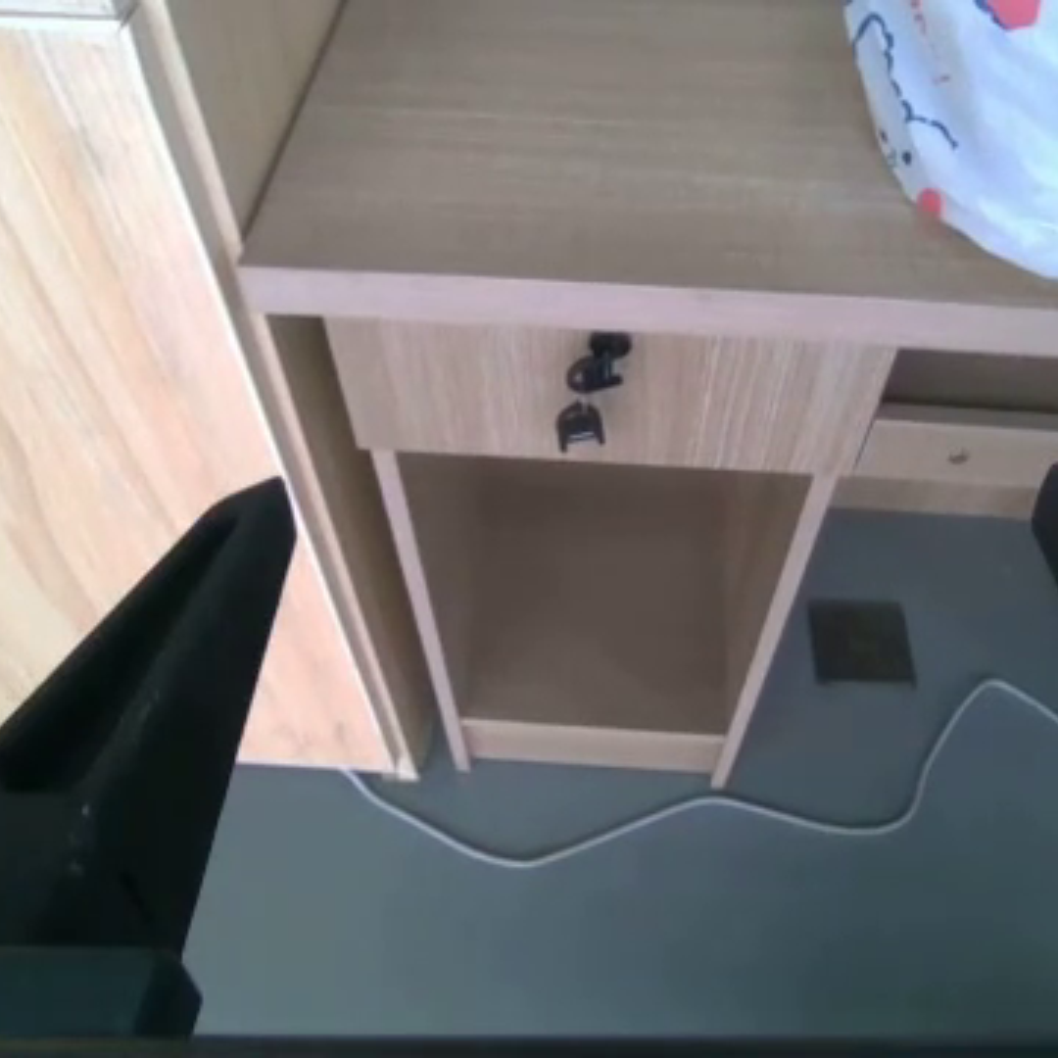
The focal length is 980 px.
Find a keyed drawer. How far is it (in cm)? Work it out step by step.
Pixel: (718, 401)
Endpoints: (342, 383), (870, 411)
Span in pixels = √((870 − 342)² + (411 − 383)²) = 529 px
Physical span ≈ 27.2 cm
Depth = focal length × physical span / span in pixels = 980 × 27.2 / 529 = 50.4 cm
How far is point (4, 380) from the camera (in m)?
0.494
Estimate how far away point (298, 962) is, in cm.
90.0
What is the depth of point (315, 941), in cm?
91.1
